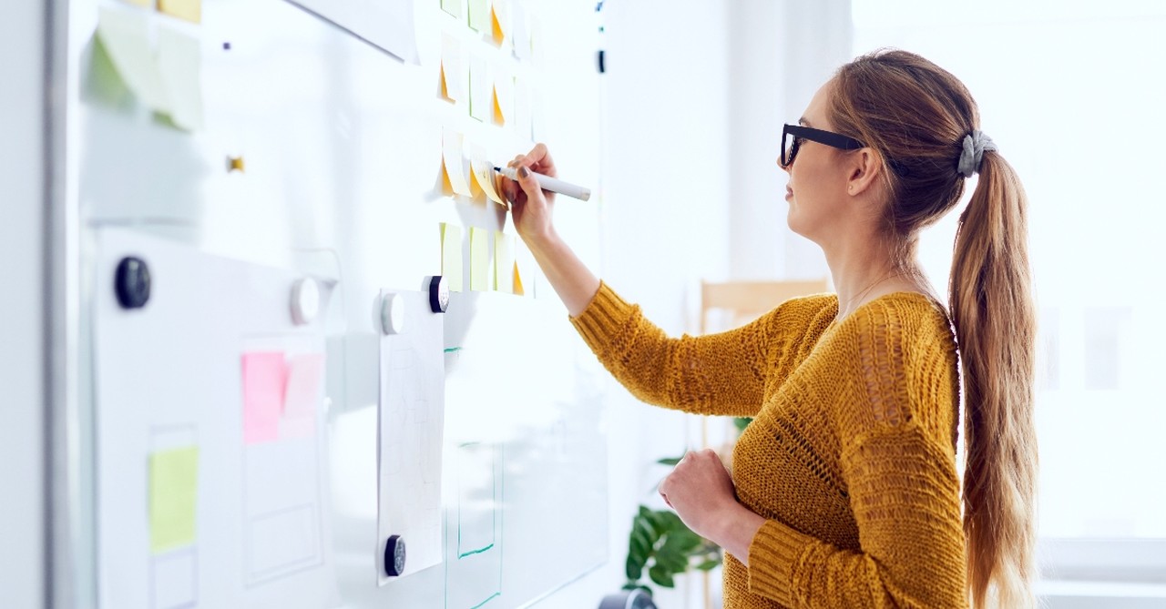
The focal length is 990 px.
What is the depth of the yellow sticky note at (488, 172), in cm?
125.8
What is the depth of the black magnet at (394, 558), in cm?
101.3
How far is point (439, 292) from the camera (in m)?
1.115
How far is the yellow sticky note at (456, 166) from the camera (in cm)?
117.1
